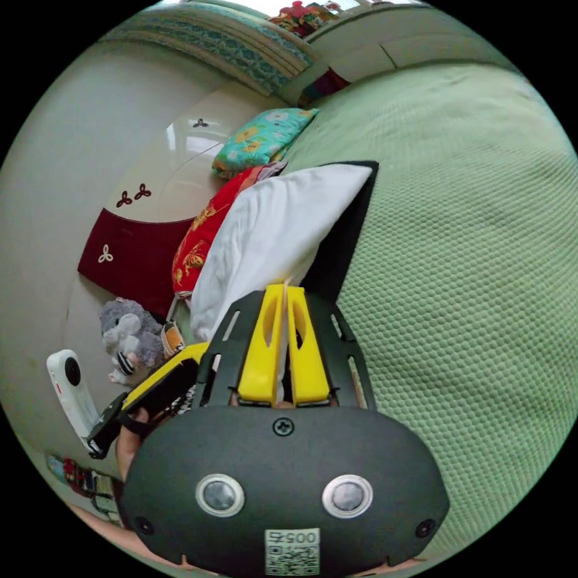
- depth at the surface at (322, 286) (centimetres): 26.1
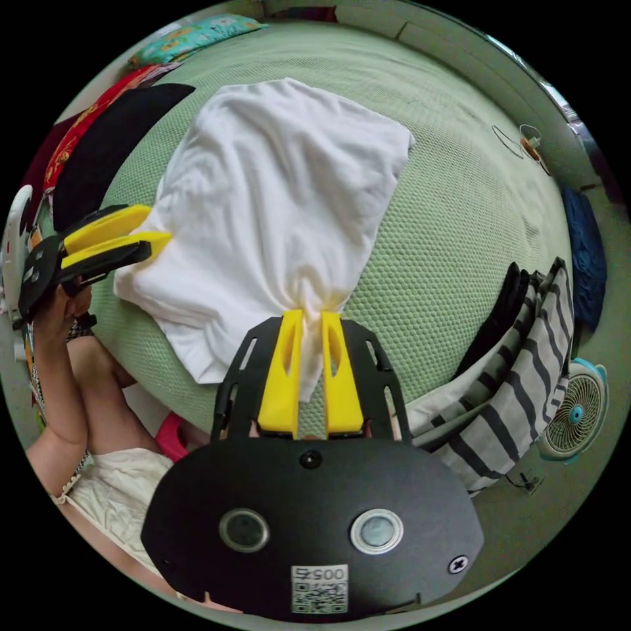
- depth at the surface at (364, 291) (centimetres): 22.3
